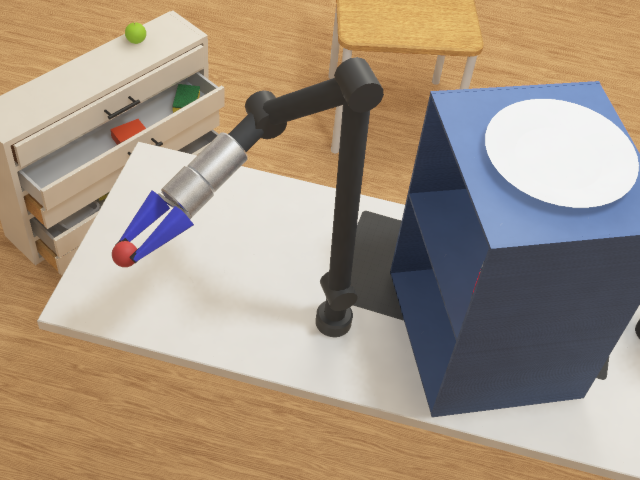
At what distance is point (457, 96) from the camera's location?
1439 mm

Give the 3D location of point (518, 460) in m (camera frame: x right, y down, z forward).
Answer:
(0.515, 0.572, 2.332)

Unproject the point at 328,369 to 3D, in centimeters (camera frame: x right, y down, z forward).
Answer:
(1.6, 23.7, 164.7)

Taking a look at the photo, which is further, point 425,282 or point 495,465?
point 495,465

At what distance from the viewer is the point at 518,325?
1.408 metres

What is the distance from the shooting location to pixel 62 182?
2.334 metres

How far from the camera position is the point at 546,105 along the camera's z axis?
1.416 meters

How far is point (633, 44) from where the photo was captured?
3530mm

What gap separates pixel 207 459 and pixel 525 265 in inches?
49.27

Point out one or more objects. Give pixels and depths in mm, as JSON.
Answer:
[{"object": "ball", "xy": [123, 253], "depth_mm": 1336}]

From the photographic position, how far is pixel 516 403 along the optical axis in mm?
1617

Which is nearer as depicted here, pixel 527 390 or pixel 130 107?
pixel 527 390

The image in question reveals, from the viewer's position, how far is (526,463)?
2328mm

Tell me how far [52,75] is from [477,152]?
4.793 feet

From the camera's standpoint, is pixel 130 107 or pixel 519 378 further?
pixel 130 107

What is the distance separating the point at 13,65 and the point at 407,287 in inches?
78.78

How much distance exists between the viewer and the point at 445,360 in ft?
5.486

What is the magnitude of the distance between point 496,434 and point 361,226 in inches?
20.56
